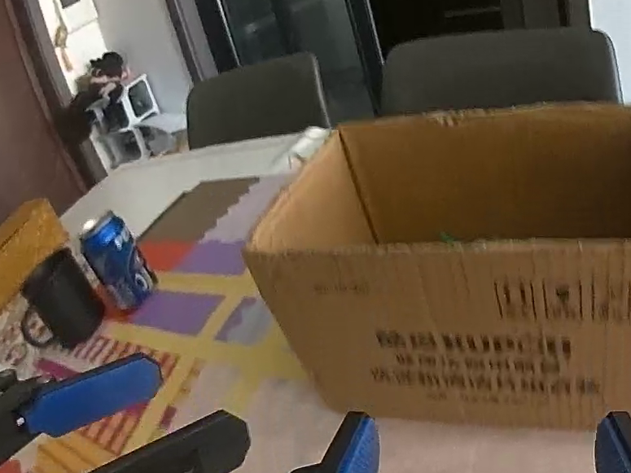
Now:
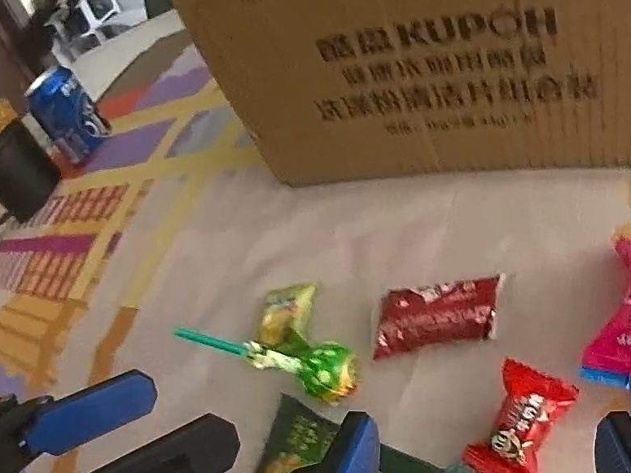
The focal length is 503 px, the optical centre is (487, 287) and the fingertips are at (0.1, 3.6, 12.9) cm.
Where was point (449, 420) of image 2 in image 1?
out of view
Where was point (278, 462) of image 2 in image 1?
out of view
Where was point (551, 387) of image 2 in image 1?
out of view
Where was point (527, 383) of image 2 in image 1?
out of view
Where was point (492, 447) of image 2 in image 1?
out of view
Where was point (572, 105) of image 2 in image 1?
[578, 397]
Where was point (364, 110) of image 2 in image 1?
[409, 381]
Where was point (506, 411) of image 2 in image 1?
out of view
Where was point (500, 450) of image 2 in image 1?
out of view
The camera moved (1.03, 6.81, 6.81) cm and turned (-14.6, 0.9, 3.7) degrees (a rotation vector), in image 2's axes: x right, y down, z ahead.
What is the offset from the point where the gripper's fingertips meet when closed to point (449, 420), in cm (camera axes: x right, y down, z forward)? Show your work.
Match in image 1: out of view, so can't triangulate
Estimated depth ≈ 18.8 cm
Right of the camera = (x − centre x) × depth / focal length = (449 − 487) × 18.8 / 503 = -1.4 cm
Down from the camera = (y − centre y) × depth / focal length = (420 − 287) × 18.8 / 503 = 5.0 cm
From the fingertips = (right, down, depth) − fingertips = (-1.4, 5.0, 18.8) − (0.1, 3.6, 12.9) = (-1.5, 1.4, 5.9) cm
If I closed now, would that point be between the fingertips? no
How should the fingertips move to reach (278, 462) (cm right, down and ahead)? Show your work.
Match in image 1: out of view, so can't triangulate
Estimated depth ≈ 18.0 cm
Right of the camera ≈ -8.3 cm
Down from the camera ≈ 7.0 cm
From the fingertips = (right, down, depth) − fingertips = (-8.3, 7.0, 18.0) − (0.1, 3.6, 12.9) = (-8.4, 3.4, 5.1) cm
If I closed now, would that point be between the fingertips? no
